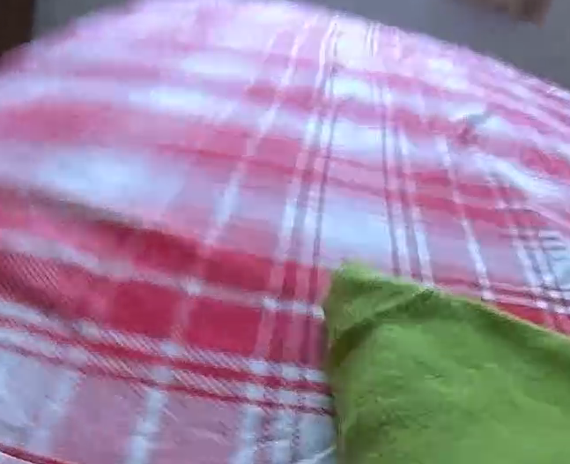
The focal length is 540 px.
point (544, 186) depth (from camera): 50 cm
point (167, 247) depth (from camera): 29 cm
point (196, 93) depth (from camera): 52 cm
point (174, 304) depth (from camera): 26 cm
